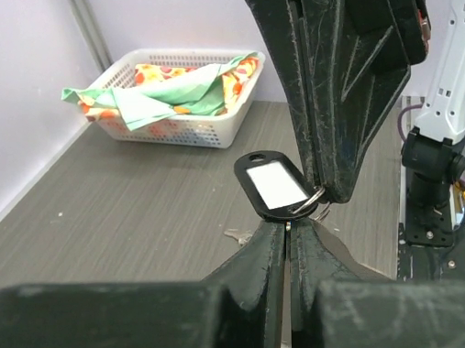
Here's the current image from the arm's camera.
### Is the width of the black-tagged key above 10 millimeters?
Yes

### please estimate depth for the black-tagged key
141 millimeters

